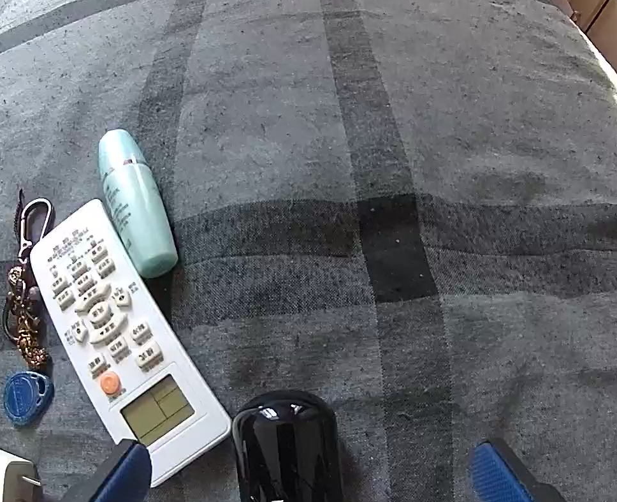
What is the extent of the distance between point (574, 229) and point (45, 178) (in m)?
0.299

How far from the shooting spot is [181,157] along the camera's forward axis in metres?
0.194

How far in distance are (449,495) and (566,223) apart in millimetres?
150

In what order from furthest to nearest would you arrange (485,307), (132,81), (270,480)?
(132,81)
(485,307)
(270,480)

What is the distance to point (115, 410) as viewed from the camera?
0.440 feet

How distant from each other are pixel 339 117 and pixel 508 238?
107 mm

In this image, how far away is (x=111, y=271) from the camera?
0.156m

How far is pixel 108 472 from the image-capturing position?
0.256 ft

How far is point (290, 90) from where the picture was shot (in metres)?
0.214

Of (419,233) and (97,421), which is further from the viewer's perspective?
(419,233)

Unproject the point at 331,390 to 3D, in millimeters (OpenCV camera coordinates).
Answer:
(9, 54, 146)

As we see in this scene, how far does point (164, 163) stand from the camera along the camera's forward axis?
19.4 centimetres

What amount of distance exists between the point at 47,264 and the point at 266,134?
12.6 cm

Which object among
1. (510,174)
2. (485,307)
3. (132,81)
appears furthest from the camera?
(132,81)

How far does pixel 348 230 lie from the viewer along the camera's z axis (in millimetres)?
176

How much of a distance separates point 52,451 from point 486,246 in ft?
0.742

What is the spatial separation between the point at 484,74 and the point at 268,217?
17.9 cm

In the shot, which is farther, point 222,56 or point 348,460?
point 222,56

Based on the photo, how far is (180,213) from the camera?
0.181 metres

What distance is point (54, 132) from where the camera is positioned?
0.683 ft

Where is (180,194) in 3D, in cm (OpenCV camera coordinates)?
(-6.2, -2.9, 18.4)

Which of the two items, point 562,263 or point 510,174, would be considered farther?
point 510,174

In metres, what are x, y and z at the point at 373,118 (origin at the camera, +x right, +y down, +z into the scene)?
(0.034, -0.073, 0.204)
